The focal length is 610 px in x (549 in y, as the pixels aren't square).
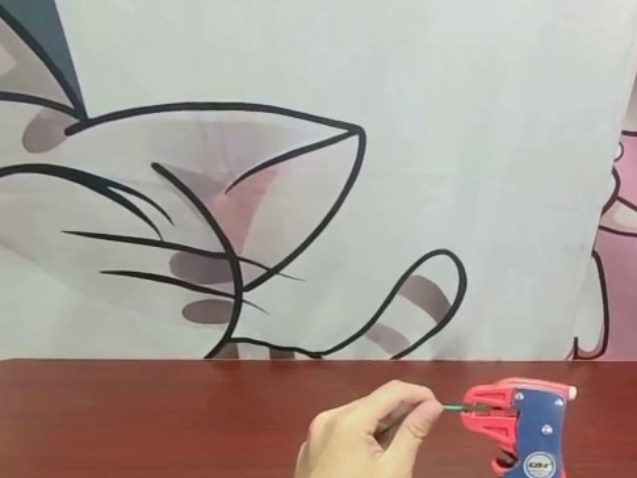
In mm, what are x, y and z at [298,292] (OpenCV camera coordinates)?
(-21, 66, 703)

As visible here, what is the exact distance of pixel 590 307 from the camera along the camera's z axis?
0.678 metres

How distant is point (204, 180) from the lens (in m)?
0.651

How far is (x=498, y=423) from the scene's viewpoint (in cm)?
36.4

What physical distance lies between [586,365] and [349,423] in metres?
0.478

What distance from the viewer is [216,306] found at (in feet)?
2.388

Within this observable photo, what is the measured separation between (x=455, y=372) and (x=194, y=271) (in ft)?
1.066

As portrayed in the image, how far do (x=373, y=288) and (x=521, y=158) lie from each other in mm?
224

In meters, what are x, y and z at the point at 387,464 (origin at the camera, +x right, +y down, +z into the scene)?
(0.040, 0.153, 0.362)

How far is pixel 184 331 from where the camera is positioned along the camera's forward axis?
74.3cm

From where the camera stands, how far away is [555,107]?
57.0cm

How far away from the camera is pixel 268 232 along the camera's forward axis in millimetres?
672

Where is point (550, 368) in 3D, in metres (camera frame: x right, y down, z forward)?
(0.290, 0.179, 0.724)

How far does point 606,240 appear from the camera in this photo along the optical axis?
0.637 metres

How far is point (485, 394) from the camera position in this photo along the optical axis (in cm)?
37.3
